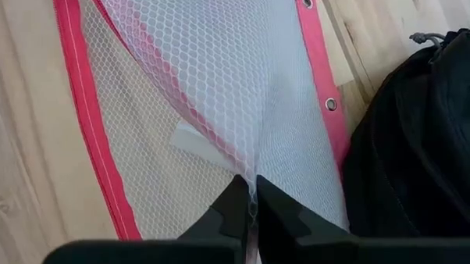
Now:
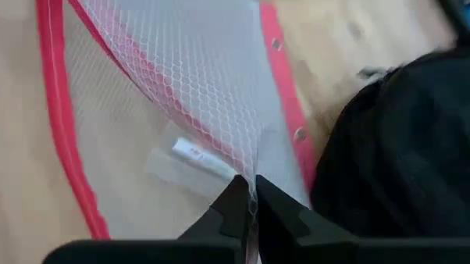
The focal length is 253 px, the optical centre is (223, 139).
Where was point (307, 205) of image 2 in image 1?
[338, 173]
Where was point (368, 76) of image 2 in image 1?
[419, 43]
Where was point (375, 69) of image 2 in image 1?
[429, 36]
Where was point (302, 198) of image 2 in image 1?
[333, 166]
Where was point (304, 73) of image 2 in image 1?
[348, 34]
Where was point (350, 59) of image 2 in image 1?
[401, 21]
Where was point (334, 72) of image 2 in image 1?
[381, 34]
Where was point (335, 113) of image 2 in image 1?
[377, 80]
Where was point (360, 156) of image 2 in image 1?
[406, 124]
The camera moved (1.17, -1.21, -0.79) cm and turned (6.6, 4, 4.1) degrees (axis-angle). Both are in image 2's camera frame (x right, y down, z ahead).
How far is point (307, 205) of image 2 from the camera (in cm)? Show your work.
Same point in image 1: (338, 173)
Lens distortion: small
Corrected for the turn = (338, 173) rotated by (-6.6, -4, -4.1) degrees = (323, 194)
Disparity in x = 323 − 307 = 16 px
Pixels from centre = 323 − 223 = 100 px
Depth = (focal length × move right − pixels from centre × move ahead) / disparity = (253 × 1.17 − 100 × (-0.79)) / 16 = (296.01 − (-79)) / 16 = 375.01 / 16 = 23.4 cm
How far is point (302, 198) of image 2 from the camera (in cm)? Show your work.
Same point in image 1: (333, 166)
Lens distortion: small
Corrected for the turn = (333, 166) rotated by (-6.6, -4, -4.1) degrees = (317, 187)
Disparity in x = 317 − 302 = 15 px
Pixels from centre = 317 − 223 = 94 px
Depth = (focal length × move right − pixels from centre × move ahead) / disparity = (253 × 1.17 − 94 × (-0.79)) / 15 = (296.01 − (-74.26)) / 15 = 370.27 / 15 = 24.7 cm
